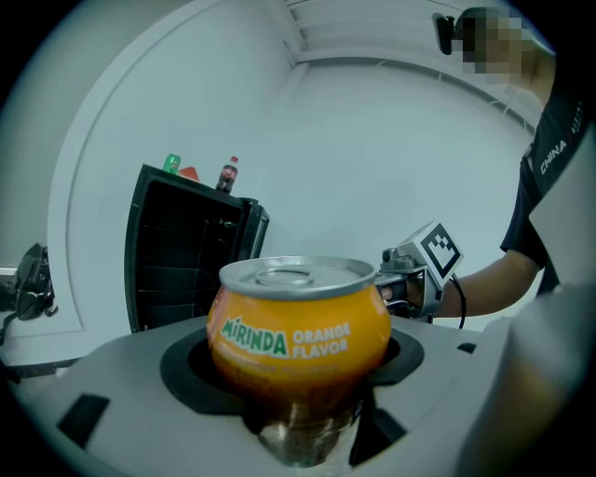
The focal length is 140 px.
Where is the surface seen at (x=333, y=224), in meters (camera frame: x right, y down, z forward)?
(0.190, -0.078, 0.732)

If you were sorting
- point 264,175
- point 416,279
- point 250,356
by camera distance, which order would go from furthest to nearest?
1. point 264,175
2. point 416,279
3. point 250,356

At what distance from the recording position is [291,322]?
0.055m

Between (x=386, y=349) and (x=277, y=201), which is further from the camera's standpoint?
(x=277, y=201)

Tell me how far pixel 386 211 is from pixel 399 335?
70.9 cm

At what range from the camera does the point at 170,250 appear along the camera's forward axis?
0.545 m

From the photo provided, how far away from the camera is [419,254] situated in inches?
5.14

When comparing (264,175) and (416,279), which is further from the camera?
(264,175)

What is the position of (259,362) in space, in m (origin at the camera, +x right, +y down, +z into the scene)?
(-0.017, 0.055, 0.049)

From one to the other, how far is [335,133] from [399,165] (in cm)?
42.8

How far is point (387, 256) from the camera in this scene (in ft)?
0.640

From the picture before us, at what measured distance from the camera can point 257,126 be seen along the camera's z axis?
852mm

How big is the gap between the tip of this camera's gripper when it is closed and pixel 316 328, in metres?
0.057

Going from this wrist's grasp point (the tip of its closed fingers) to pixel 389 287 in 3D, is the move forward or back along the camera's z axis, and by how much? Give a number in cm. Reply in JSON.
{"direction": "forward", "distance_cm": 3.6}

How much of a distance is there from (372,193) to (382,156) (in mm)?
232

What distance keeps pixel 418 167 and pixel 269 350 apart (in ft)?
3.008

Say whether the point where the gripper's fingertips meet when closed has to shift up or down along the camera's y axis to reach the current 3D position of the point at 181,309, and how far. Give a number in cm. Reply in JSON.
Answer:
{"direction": "down", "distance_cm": 35.7}

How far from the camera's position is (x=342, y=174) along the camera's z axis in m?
0.724

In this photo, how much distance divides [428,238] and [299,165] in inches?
33.57

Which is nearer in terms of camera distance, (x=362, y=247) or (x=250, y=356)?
(x=250, y=356)

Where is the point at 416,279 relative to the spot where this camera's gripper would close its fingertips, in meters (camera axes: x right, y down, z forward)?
(0.134, -0.004, 0.026)

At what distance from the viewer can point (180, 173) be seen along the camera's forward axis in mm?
386

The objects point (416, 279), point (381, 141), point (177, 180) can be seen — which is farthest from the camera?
point (381, 141)

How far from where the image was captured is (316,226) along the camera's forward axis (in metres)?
0.769

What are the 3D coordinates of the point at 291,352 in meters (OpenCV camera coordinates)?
(-0.003, 0.048, 0.050)

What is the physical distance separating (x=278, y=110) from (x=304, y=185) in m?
0.796

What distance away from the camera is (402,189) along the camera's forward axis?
59.3cm
